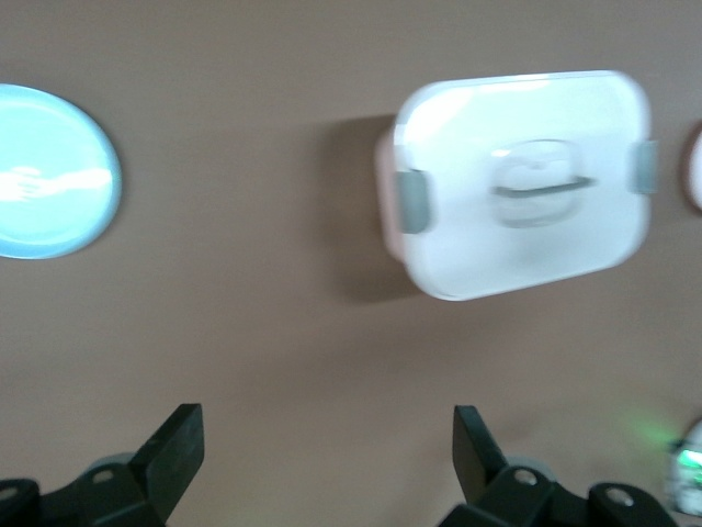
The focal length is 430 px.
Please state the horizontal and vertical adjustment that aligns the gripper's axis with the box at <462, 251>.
It's 13.0 cm to the right and 5.3 cm up in the gripper's frame.
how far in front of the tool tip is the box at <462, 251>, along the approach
It's 31.6 cm.
